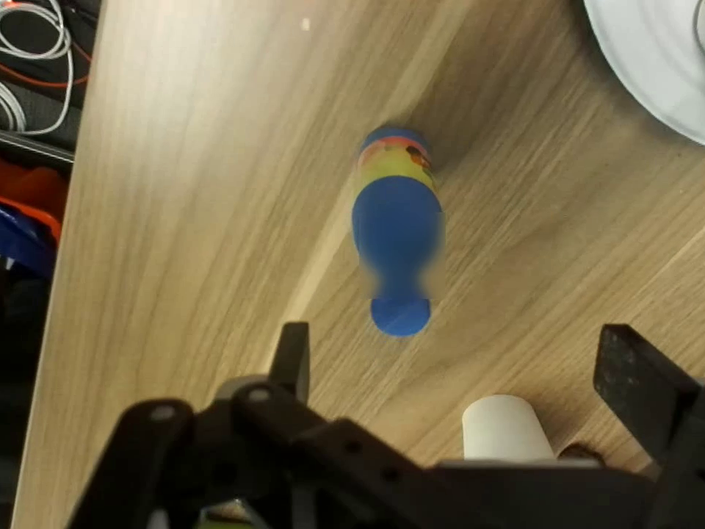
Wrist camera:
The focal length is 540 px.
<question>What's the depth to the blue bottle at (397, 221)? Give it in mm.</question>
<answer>178</answer>
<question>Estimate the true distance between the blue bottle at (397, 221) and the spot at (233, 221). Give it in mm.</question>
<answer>115</answer>
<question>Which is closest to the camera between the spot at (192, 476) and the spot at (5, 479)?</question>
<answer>spot at (192, 476)</answer>
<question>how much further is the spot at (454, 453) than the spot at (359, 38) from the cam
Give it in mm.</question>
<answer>152</answer>
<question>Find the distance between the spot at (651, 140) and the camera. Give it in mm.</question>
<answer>235</answer>
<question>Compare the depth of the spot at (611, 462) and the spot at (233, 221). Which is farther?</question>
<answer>spot at (611, 462)</answer>
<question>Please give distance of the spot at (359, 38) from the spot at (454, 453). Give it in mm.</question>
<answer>275</answer>
